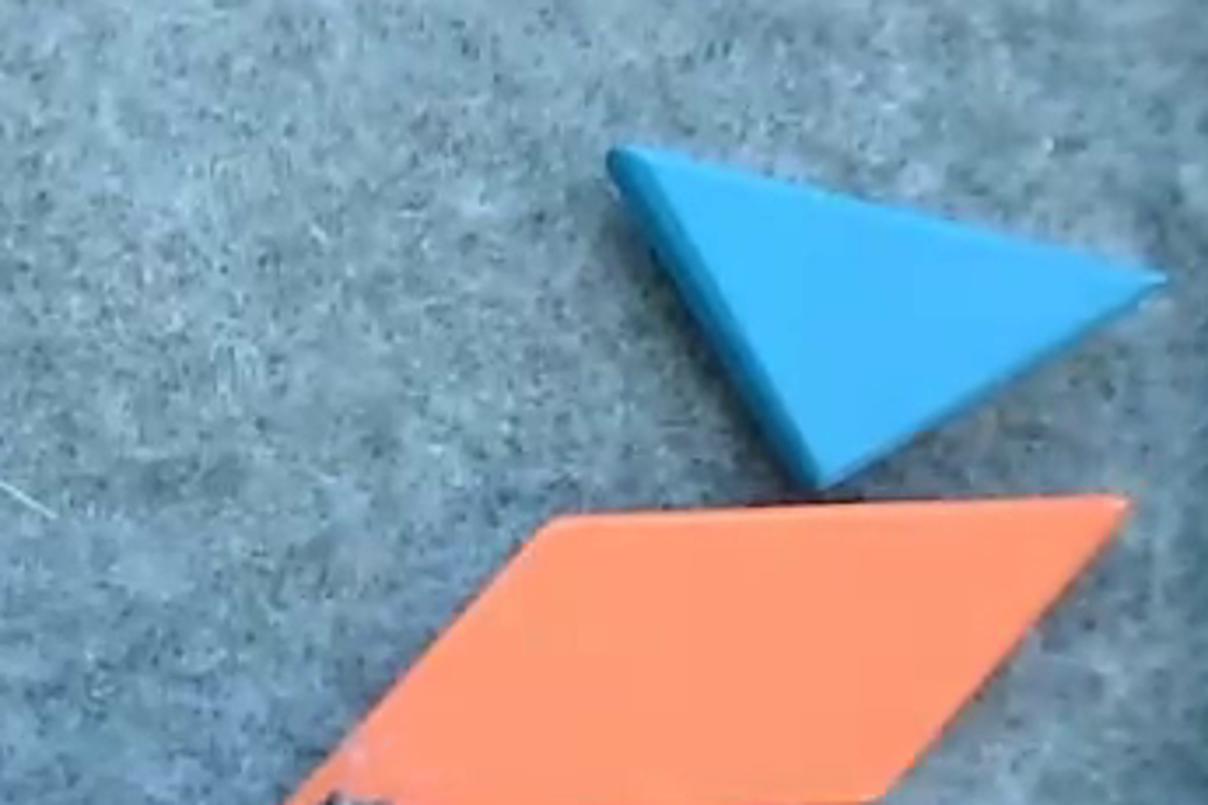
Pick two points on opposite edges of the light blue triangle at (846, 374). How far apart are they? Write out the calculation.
Physical size ≈ 2.4 cm
Edge pixels: (819, 487), (887, 205)
Apparent size = √((887 - 819)² + (487 - 205)²) = 290 px
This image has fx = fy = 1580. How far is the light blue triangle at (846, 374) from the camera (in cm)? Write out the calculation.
Distance from the camera = focal length × physical size / apparent size = 1580 × 2.4 / 290 = 13.1 cm
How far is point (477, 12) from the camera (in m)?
0.142
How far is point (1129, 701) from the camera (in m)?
0.136
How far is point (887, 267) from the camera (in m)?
0.130
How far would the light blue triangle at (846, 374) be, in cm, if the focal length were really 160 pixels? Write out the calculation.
Distance from the camera = focal length × physical size / apparent size = 160 × 2.4 / 290 = 1.3 cm
